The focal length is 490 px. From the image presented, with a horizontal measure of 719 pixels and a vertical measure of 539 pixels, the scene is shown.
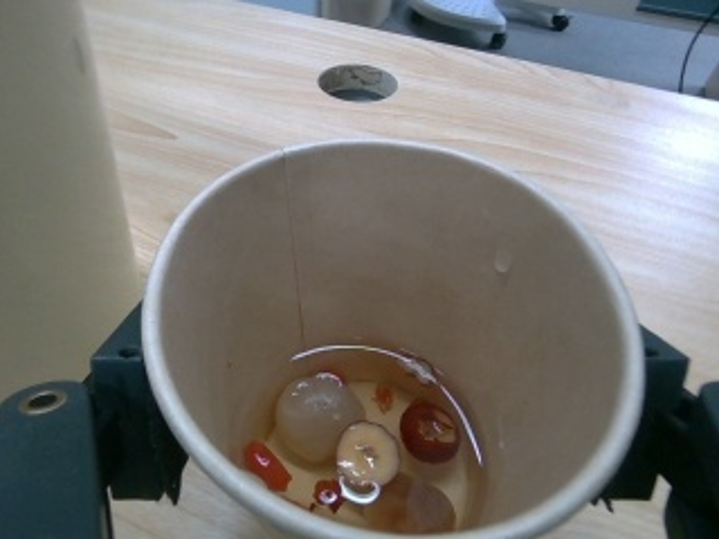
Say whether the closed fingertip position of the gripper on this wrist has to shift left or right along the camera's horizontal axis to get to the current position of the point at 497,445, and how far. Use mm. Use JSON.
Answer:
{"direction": "right", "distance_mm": 28}

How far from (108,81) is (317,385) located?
0.260 m

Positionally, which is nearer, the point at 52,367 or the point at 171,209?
the point at 52,367

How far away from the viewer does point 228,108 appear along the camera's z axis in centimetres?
27.4

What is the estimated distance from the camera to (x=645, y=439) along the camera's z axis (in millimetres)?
75

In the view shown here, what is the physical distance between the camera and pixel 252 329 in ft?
0.347

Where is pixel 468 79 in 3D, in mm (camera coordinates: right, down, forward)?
(69, -122, 319)

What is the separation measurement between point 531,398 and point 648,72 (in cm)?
200.1

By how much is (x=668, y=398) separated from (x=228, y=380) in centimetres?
7.4

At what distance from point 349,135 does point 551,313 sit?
0.197 metres

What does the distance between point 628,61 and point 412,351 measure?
202.3cm

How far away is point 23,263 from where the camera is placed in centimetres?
10.4

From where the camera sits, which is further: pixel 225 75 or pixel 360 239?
pixel 225 75

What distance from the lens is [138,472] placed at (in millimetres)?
72

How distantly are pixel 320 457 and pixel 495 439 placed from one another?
1.55 inches

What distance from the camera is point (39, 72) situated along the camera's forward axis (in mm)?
92

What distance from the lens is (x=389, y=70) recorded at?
1.051ft

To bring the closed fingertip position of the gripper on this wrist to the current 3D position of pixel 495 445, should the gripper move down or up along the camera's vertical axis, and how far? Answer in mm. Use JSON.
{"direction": "down", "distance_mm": 31}

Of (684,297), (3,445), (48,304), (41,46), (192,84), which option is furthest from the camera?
(192,84)

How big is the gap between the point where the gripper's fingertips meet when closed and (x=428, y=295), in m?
0.017

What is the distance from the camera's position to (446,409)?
129mm

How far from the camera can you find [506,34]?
1850mm

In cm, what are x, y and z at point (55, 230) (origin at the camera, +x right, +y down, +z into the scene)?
(-7.2, -0.9, 10.9)

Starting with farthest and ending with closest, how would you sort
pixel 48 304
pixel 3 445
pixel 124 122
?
pixel 124 122 → pixel 48 304 → pixel 3 445

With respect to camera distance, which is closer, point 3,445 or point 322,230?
point 3,445

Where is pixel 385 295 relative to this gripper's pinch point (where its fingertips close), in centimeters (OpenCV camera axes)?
(0.6, 0.0, 1.1)

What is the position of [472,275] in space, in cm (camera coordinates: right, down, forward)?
(2.3, 0.1, 10.3)
